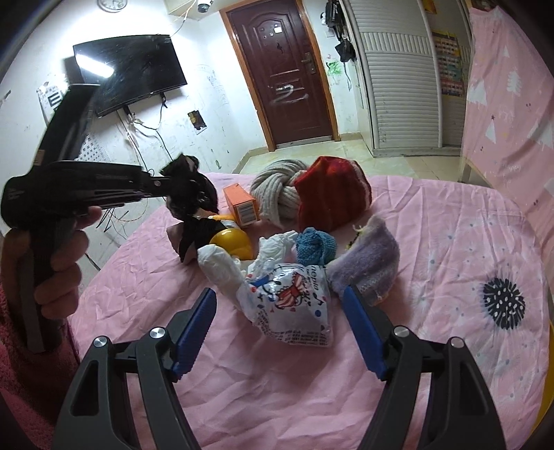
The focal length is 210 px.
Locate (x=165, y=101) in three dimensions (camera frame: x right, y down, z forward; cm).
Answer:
(-84.7, -101.9, 120.3)

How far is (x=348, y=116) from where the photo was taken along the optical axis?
211.8 cm

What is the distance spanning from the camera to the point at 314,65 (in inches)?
69.70

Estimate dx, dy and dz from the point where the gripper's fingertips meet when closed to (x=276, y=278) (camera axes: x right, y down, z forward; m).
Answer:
(-0.002, -0.011, -0.004)

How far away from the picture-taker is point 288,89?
203.6 cm

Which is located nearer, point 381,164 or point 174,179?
point 174,179

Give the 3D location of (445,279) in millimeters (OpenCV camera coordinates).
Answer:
(133, 34, 128)

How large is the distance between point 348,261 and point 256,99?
2.608 m

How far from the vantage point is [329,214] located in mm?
194

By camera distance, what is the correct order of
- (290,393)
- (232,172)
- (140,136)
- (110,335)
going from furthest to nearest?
(232,172) → (140,136) → (110,335) → (290,393)

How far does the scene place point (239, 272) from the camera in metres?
0.129

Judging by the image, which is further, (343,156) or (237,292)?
(343,156)

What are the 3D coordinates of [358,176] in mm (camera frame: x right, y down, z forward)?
(78, -59, 190)

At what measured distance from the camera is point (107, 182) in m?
0.106

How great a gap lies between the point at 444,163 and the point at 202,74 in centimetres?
256.6

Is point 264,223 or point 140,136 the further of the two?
point 140,136

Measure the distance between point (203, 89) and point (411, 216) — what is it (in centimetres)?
226.3

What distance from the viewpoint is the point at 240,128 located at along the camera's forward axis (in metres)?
2.436

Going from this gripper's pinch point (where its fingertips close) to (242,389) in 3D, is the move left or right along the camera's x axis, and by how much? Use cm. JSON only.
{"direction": "left", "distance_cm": 2.5}

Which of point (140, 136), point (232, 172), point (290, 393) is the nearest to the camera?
point (290, 393)

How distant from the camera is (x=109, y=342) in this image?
2.37 inches

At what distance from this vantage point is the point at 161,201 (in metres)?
1.231

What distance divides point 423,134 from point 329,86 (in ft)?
3.789

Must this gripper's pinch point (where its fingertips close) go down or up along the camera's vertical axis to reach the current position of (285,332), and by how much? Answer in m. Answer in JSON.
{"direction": "down", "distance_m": 0.019}

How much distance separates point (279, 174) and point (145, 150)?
130.1 centimetres

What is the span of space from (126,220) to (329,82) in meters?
2.337

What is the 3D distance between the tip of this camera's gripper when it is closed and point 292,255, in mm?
46
